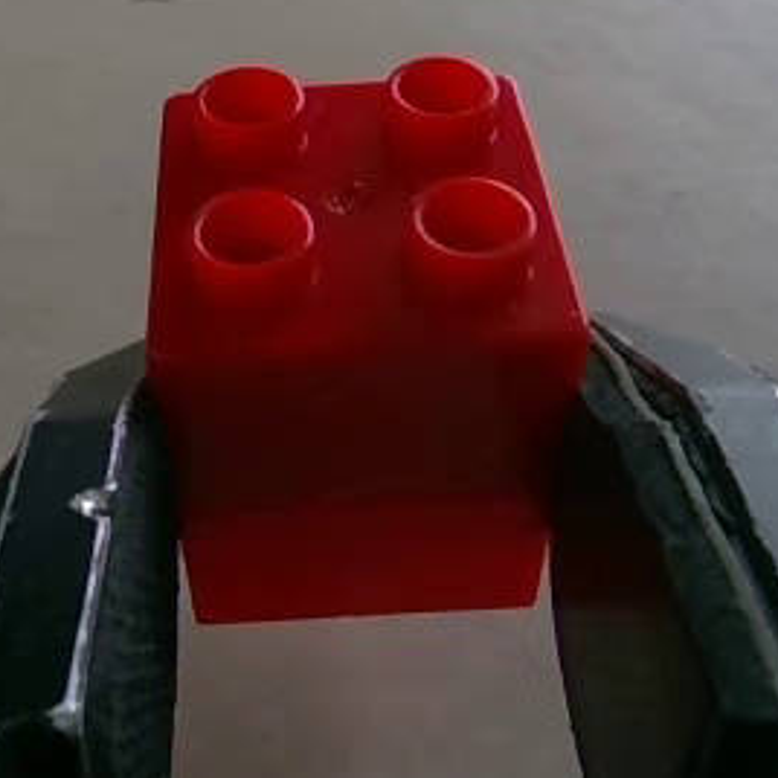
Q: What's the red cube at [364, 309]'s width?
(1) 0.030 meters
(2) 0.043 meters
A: 1
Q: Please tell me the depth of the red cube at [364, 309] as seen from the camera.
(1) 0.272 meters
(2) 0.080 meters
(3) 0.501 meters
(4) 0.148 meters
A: 2
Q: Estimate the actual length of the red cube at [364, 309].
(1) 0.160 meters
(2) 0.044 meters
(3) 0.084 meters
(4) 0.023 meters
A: 2
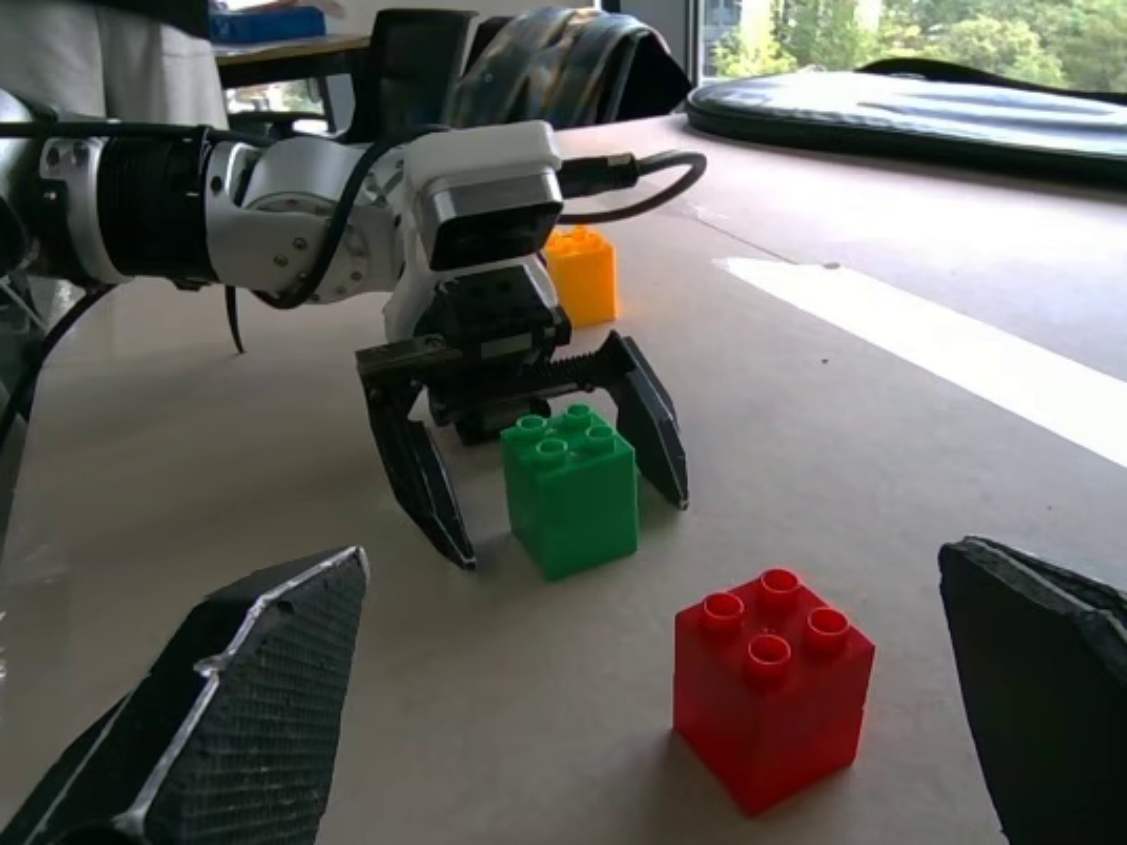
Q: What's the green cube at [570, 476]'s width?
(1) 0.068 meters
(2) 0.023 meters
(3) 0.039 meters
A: 3
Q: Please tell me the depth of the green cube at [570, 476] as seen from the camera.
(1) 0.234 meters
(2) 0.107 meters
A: 1
